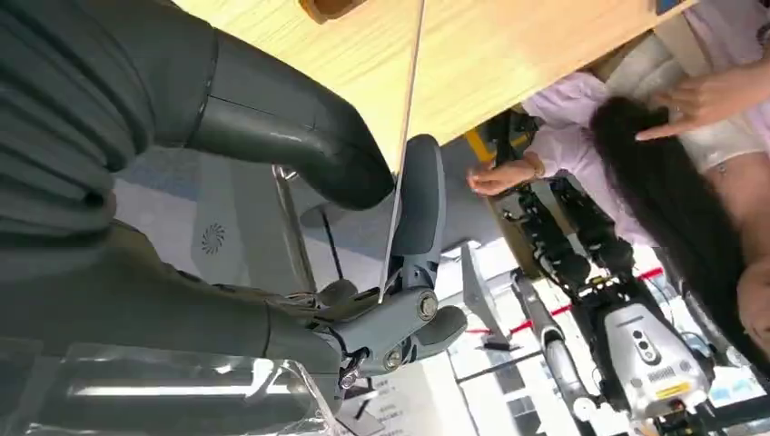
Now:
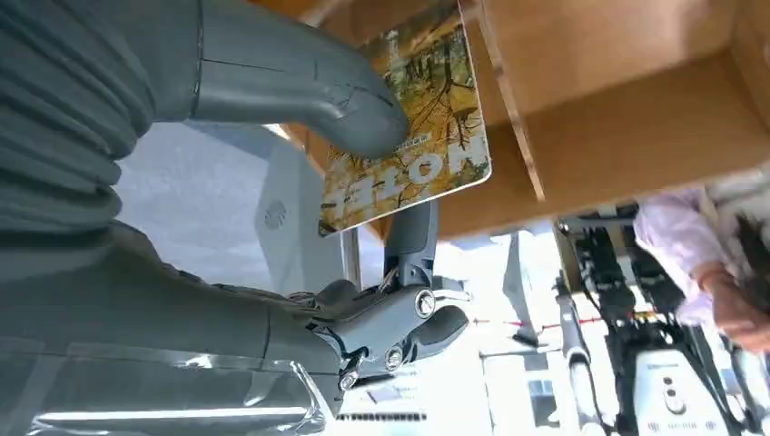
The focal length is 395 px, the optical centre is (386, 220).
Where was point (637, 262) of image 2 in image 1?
[581, 230]
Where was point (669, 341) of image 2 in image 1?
[628, 299]
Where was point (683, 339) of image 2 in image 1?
[639, 293]
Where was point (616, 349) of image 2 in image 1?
[584, 319]
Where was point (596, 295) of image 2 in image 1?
[552, 271]
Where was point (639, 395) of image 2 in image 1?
[615, 356]
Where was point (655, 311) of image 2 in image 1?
[609, 275]
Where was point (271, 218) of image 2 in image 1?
[209, 242]
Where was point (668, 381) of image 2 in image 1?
[638, 334]
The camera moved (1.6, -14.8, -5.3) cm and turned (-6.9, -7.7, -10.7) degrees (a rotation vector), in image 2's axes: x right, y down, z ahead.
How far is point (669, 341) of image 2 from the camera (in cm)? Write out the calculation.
Same point in image 1: (628, 299)
Lens distortion: small
Without the rotation = (628, 299) rotated by (6.9, 7.7, 10.7) degrees = (684, 307)
Parallax in y = 307 − 341 = -34 px
Pixels from centre = 307 − 220 = 87 px
Depth = (focal length × move down − pixels from centre × move ahead) ÷ parallax = (395 × (-14.8) − 87 × (-5.3)) ÷ (-34) = (-5846 − (-461.1)) ÷ (-34) = -5384.9 ÷ (-34) = 158.4 cm
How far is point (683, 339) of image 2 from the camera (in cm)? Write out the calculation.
Same point in image 1: (639, 293)
Lens distortion: small
Without the rotation = (639, 293) rotated by (6.9, 7.7, 10.7) degrees = (698, 304)
Parallax in y = 304 − 339 = -35 px
Pixels from centre = 304 − 220 = 84 px
Depth = (focal length × move down − pixels from centre × move ahead) ÷ parallax = (395 × (-14.8) − 84 × (-5.3)) ÷ (-35) = (-5846 − (-445.2)) ÷ (-35) = -5400.8 ÷ (-35) = 154.3 cm
